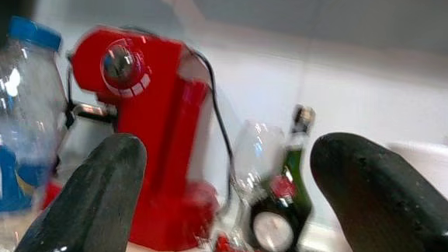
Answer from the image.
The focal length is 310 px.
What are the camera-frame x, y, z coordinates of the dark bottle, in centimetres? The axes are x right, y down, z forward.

(11.2, 13.8, 47.0)

